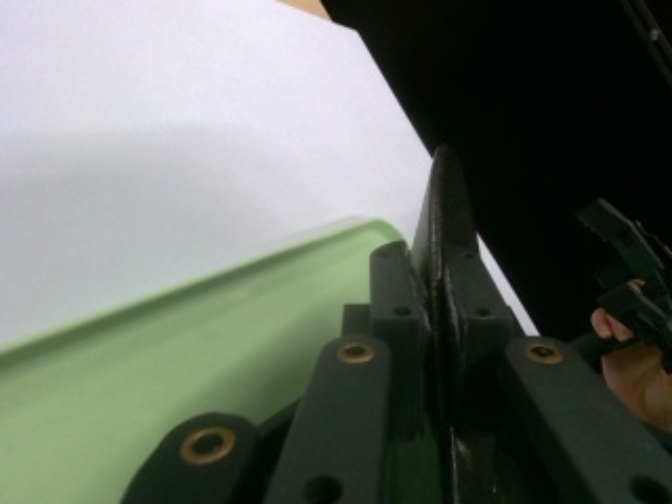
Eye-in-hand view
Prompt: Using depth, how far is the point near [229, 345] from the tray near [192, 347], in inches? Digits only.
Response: 0.8

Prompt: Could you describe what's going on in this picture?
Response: A dark gripper with brass-coloured fittings at its joints reaches out over a white surface, with a light green, tray-like object lying beneath it. Beyond the edge of the white surface it is mostly black. At the right, part of a hand can be seen by another dark mechanical piece.

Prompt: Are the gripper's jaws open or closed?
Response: Closed

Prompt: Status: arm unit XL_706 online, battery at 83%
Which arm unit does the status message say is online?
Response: XL_706

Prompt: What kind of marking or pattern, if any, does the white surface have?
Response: None, it's plain

